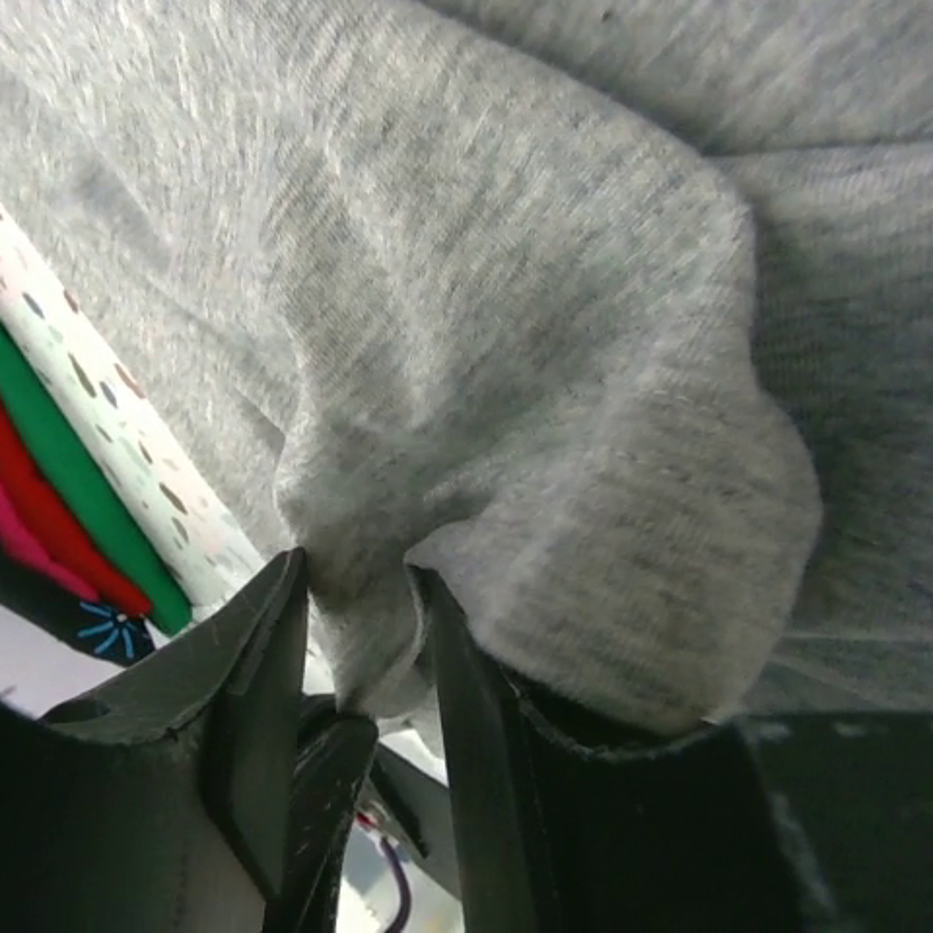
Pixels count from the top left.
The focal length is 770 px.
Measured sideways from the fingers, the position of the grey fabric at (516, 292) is 0.017 m to the right.
